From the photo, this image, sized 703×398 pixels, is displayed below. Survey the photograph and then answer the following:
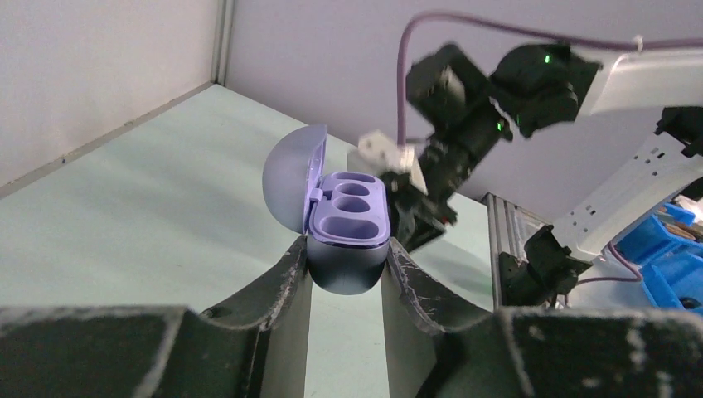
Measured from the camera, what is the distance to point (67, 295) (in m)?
0.393

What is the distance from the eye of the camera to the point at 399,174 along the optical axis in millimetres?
322

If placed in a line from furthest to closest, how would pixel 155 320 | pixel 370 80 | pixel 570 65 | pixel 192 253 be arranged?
1. pixel 370 80
2. pixel 192 253
3. pixel 570 65
4. pixel 155 320

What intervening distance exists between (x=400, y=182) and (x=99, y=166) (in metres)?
0.485

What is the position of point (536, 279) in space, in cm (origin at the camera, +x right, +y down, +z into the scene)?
(30.4, 13.4, 59.0)

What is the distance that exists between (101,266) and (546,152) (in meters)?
0.843

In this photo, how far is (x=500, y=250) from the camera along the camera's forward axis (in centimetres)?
72.7

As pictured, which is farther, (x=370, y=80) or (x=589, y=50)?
(x=370, y=80)

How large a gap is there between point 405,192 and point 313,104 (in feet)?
1.907

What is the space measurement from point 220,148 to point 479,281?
539mm

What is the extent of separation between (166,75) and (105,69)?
0.153 m

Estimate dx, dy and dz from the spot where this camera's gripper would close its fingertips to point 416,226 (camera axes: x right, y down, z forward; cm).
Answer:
(6.9, 1.1, 23.9)

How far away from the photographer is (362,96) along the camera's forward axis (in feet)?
2.707

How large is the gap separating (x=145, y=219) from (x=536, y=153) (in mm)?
780

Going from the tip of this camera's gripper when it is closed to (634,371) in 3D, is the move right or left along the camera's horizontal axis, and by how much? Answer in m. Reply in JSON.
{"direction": "right", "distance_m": 0.026}

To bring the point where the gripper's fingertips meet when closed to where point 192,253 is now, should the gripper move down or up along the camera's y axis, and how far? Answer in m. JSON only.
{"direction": "down", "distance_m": 0.055}

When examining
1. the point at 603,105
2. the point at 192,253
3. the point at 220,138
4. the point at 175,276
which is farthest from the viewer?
the point at 220,138

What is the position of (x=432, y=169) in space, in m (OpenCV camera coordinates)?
(0.082, -0.031, 0.375)

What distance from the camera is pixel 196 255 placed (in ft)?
1.595

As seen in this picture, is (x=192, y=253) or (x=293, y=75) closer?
(x=192, y=253)

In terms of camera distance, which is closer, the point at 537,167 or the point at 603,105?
the point at 603,105

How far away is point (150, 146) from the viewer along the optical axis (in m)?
0.613

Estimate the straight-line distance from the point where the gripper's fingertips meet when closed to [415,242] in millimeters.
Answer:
290

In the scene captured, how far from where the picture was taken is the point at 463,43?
0.713 metres

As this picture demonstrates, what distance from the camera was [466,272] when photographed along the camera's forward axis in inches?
25.42

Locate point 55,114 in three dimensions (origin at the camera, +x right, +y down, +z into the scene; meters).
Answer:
(-0.427, -0.122, 0.505)

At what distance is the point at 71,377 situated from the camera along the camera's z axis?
3.0 centimetres
